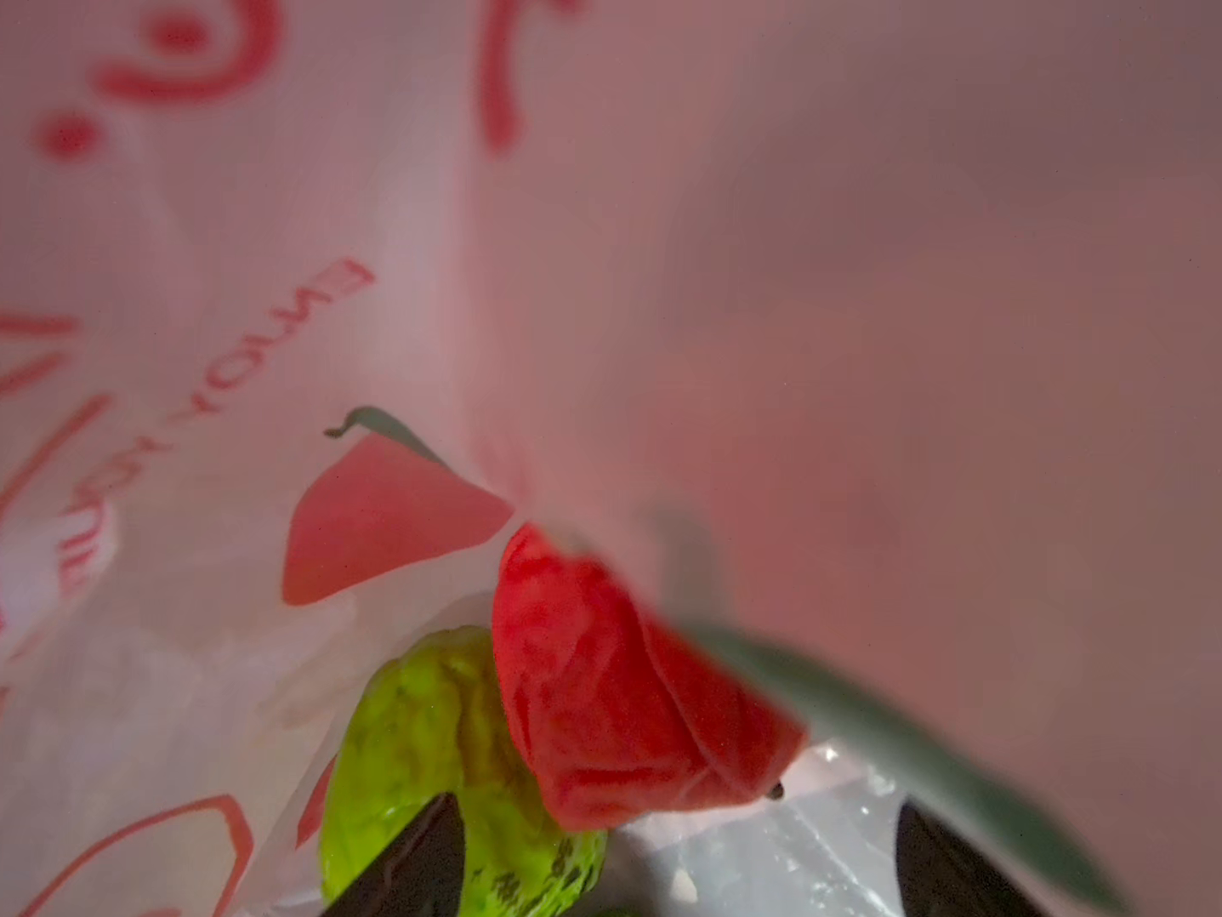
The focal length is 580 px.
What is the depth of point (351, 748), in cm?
14.2
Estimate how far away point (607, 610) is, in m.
0.10
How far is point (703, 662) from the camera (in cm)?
10.2
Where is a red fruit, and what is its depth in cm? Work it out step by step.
Pixel: (641, 731)
Edges: (492, 623), (718, 806)
Span in pixels = √((718 − 492)² + (806 − 623)²) = 291 px
Actual span ≈ 5.3 cm
Distance from the camera = focal length × actual span ÷ span in pixels = 580 × 5.3 ÷ 291 = 10.6 cm
